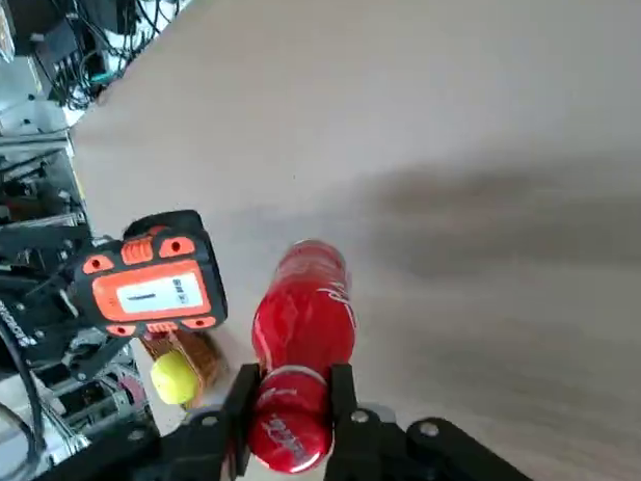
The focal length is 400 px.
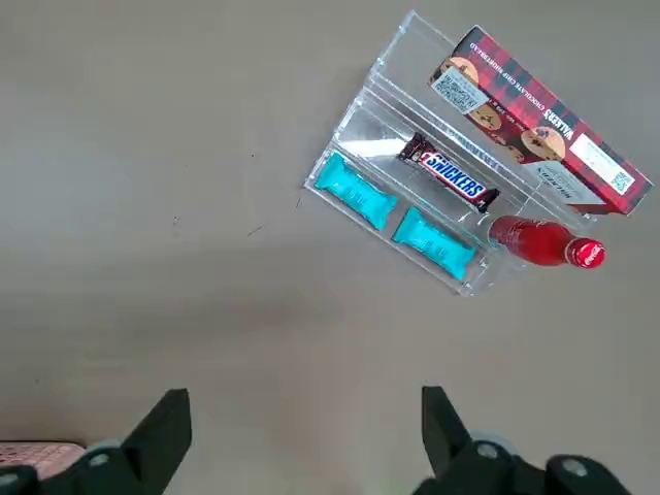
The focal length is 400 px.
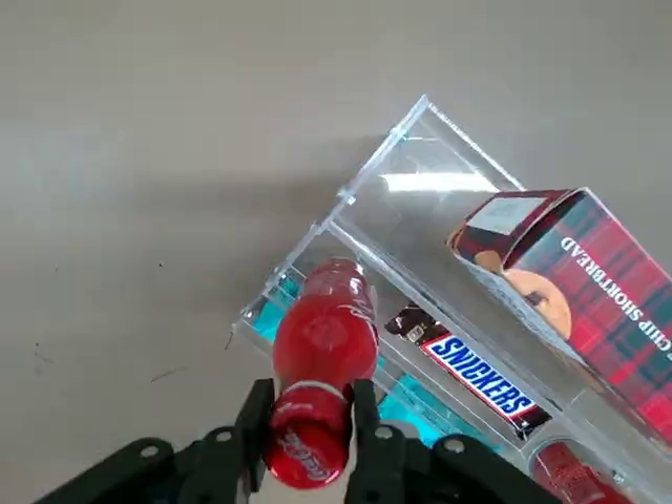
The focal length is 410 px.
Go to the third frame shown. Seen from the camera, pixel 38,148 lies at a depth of 0.37 m.
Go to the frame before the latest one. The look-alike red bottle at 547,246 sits 0.42 m from the camera.
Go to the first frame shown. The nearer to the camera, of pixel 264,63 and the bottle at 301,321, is the bottle at 301,321.
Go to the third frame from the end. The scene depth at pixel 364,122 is 0.45 m.
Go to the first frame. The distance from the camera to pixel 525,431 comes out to 0.41 m.
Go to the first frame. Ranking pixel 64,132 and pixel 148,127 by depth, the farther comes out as pixel 64,132.
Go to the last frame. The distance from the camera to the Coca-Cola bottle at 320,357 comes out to 0.16 m.
